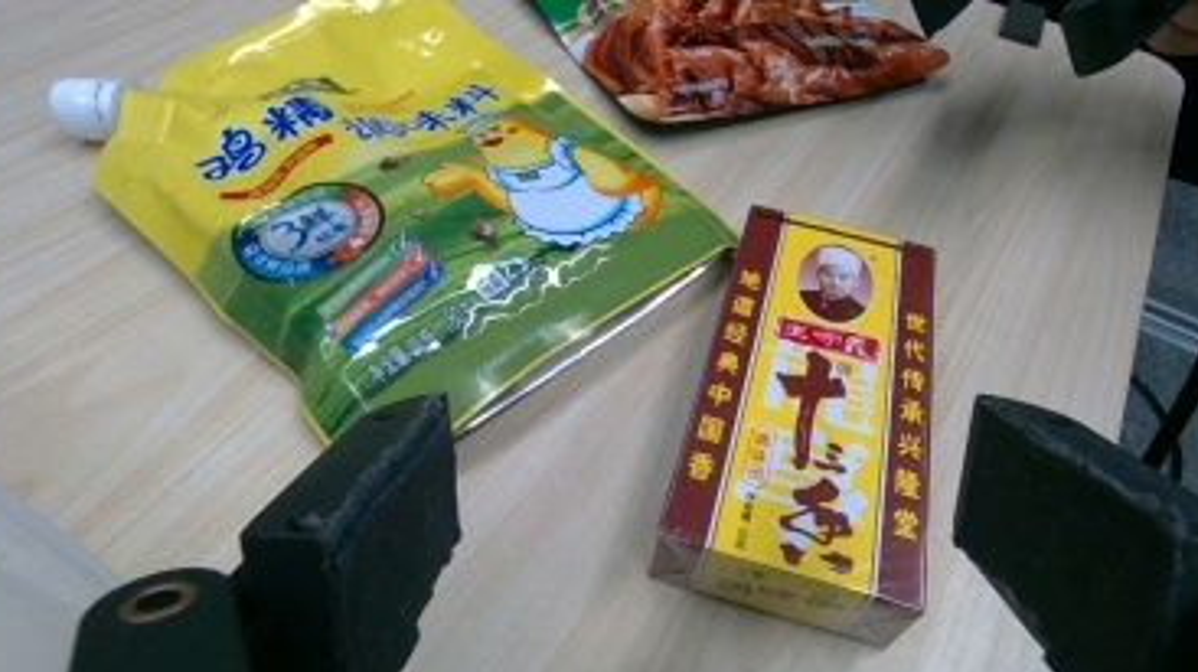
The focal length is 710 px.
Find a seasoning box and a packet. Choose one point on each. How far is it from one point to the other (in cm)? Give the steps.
Seasoning box: pixel (798, 504), depth ≈ 15.9 cm
Packet: pixel (412, 220), depth ≈ 20.4 cm
Gap in the image plane ≈ 12.6 cm
Depth gap = 20.4 - 15.9 = 4.5 cm
Distance = sqrt(gap in the image plane^2 + depth gap^2) = sqrt(12.6^2 + 4.5^2) = 13.4 cm
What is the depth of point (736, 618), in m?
0.167
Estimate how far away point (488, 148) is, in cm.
23.4
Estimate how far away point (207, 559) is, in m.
0.163
